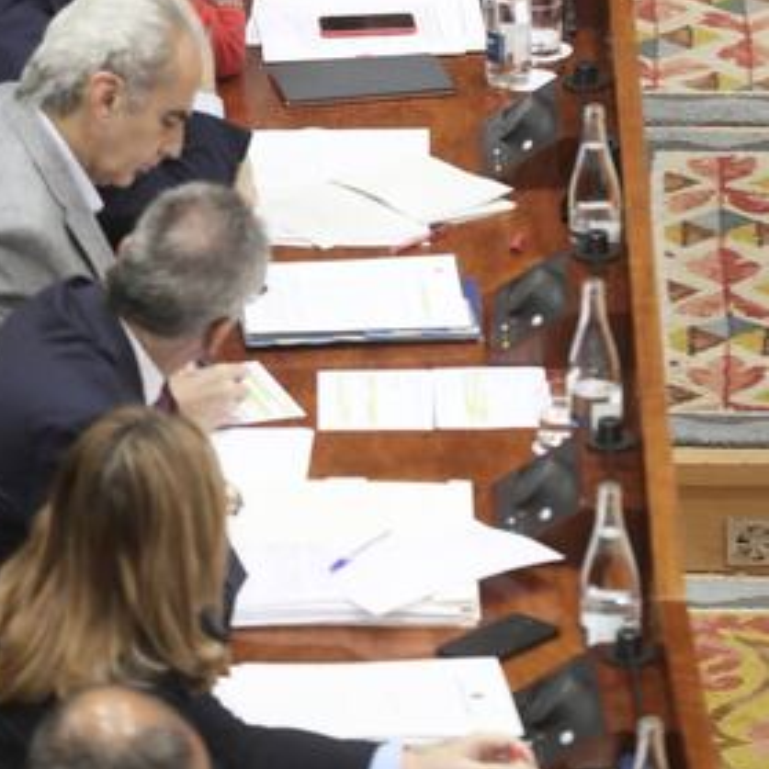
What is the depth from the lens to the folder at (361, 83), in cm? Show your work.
Edges: (272, 86), (449, 73)
Actual span across the line of sight ≈ 22.6 cm
Apparent span = √((449 − 272)² + (86 − 73)²) = 177 px
Focal length ≈ 6570 px
Distance from the camera = focal length × actual span / apparent span = 6570 × 22.6 / 177 = 838.9 cm
